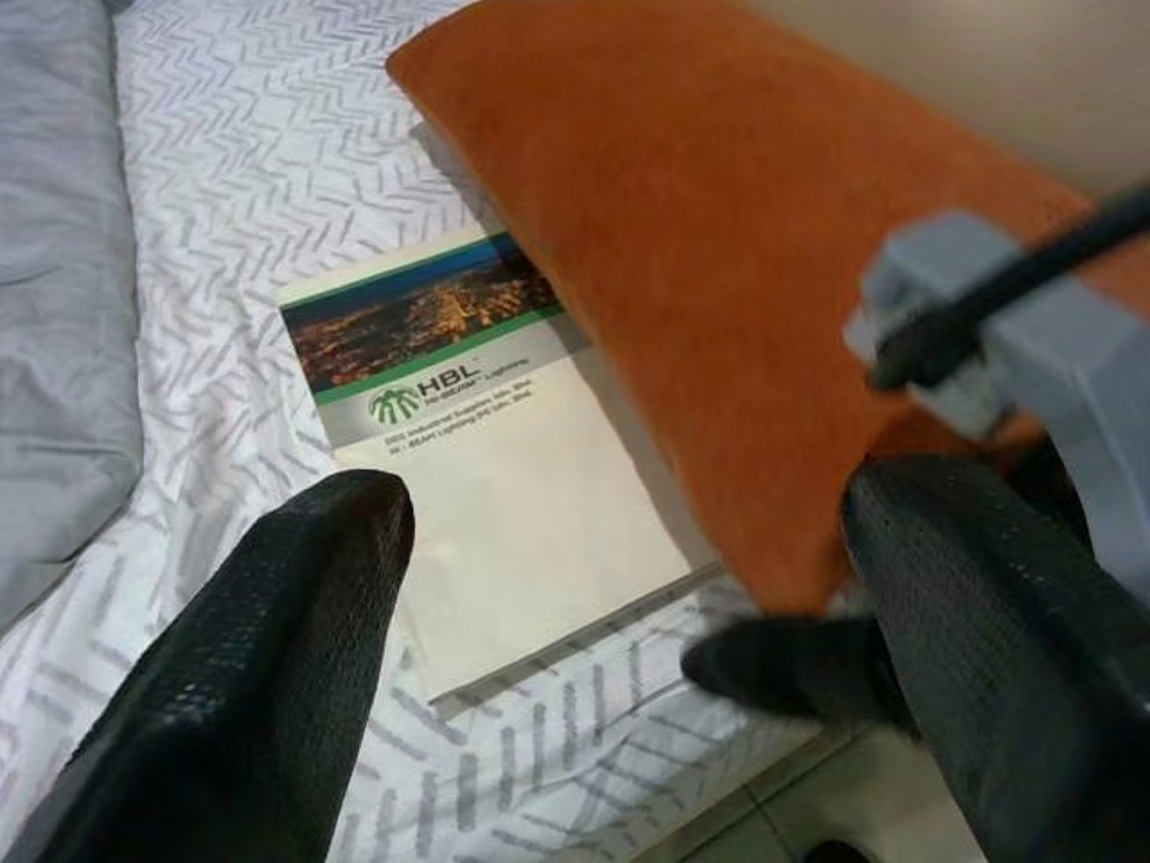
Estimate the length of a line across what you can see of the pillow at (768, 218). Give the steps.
Physical span: about 19.2 cm
Edges: (593, 339), (926, 110)
Span in pixels = sqrt((926 - 593)^2 + (339 - 110)^2) = 404 px
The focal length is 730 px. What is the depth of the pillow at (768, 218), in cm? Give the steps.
Distance from the camera = focal length * physical span / span in pixels = 730 * 19.2 / 404 = 34.7 cm
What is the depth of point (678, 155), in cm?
33.0
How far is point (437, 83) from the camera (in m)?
0.453
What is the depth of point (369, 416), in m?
0.383
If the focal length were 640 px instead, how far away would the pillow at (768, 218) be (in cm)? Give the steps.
Distance from the camera = focal length * physical span / span in pixels = 640 * 19.2 / 404 = 30.4 cm
